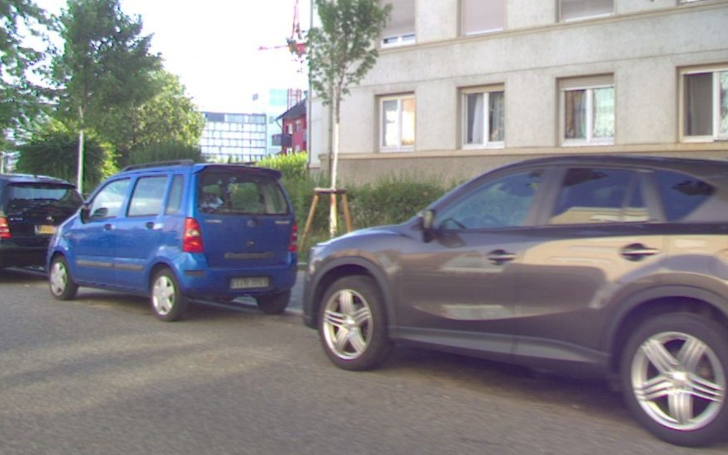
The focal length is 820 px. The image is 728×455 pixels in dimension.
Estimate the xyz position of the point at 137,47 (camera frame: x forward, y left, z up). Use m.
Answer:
(20.25, 5.48, 4.27)

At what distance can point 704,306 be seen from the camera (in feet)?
14.4

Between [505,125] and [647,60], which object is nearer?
[647,60]

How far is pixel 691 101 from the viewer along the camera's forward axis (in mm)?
18006

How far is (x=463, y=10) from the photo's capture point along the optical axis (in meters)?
22.2

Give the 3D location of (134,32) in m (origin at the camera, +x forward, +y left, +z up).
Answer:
(20.80, 5.71, 4.76)

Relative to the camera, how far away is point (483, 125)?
72.0 ft

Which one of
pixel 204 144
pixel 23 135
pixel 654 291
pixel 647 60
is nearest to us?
pixel 654 291

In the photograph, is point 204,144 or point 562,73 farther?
point 204,144

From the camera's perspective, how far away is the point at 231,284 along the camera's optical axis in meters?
8.93

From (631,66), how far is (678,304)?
50.0 feet

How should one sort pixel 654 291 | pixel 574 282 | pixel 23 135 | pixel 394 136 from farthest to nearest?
1. pixel 23 135
2. pixel 394 136
3. pixel 574 282
4. pixel 654 291

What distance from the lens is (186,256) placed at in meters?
8.69

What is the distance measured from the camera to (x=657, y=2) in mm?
15026

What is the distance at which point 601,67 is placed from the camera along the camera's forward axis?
19.0 m

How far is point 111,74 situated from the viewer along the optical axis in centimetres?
2078

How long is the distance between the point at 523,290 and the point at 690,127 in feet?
47.3

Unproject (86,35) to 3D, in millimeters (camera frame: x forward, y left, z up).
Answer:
(18900, 6248, 4255)

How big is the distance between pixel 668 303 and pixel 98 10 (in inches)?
690

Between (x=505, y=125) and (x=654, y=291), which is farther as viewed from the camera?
(x=505, y=125)

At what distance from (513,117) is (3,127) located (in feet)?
55.7

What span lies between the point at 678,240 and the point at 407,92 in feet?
63.1

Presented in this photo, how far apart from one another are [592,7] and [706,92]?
3510mm
